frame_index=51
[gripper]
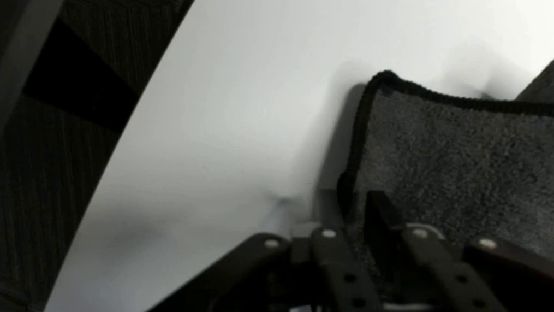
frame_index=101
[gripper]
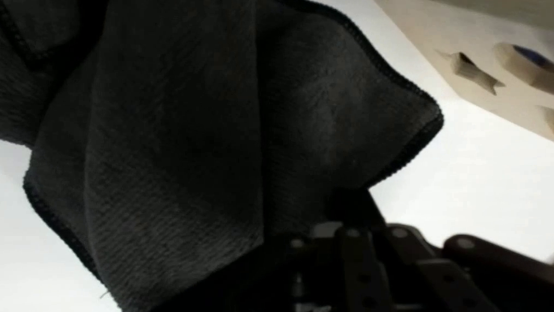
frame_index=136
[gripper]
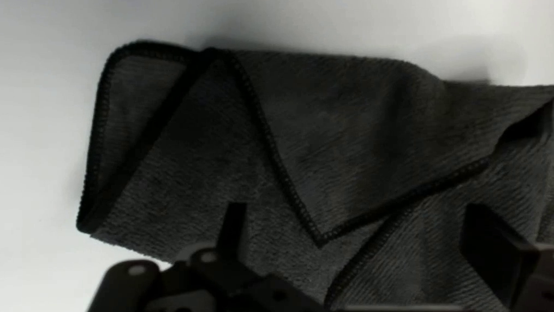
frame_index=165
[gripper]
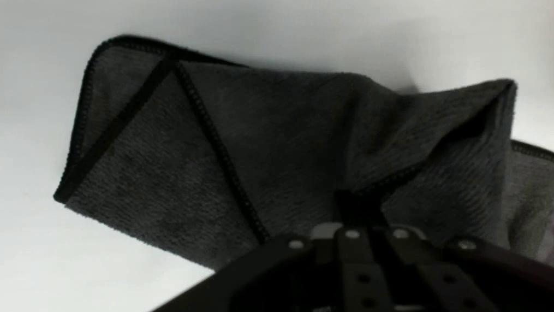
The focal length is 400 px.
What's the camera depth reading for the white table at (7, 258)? 8.2 inches
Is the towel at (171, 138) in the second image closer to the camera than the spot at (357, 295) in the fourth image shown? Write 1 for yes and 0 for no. 0
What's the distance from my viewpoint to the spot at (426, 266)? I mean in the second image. 4.0 inches
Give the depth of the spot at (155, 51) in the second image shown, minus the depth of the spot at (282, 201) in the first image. -2.3 inches
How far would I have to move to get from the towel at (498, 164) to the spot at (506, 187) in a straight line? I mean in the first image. 0.4 inches
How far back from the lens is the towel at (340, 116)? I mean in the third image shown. 7.3 inches
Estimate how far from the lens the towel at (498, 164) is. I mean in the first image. 6.7 inches
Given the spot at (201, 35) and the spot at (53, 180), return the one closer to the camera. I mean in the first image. the spot at (201, 35)
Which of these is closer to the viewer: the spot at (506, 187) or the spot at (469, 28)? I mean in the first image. the spot at (506, 187)
